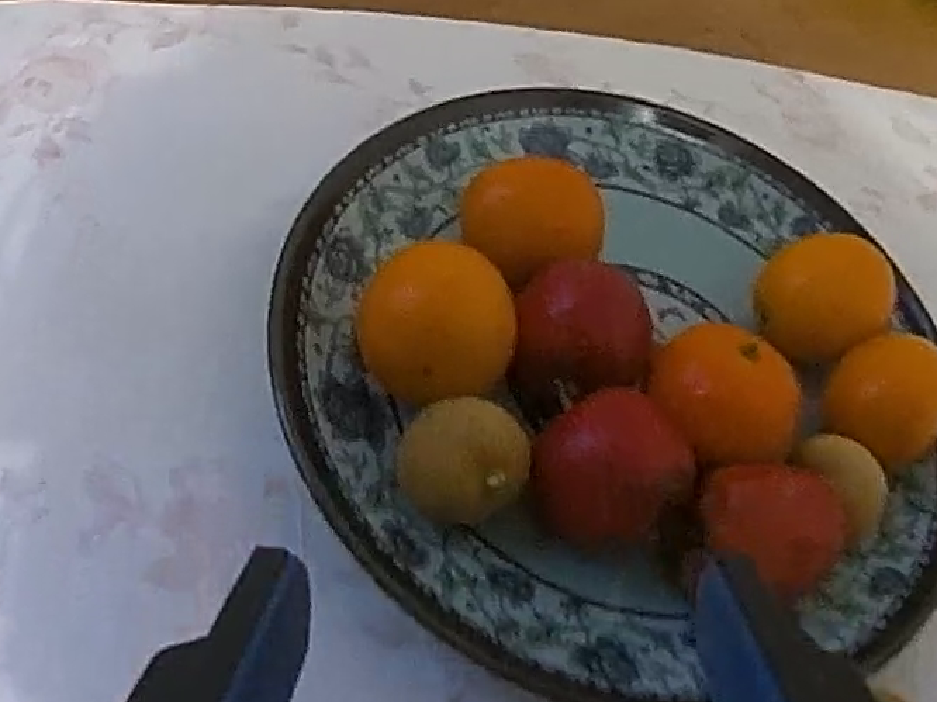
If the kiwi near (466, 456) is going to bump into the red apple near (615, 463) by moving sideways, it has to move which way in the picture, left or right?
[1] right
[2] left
[1]
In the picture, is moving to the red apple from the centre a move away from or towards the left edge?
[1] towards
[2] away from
[2]
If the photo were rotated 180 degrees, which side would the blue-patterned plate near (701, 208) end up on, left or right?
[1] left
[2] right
[1]
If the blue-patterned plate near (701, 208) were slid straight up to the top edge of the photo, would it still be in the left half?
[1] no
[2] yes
[1]
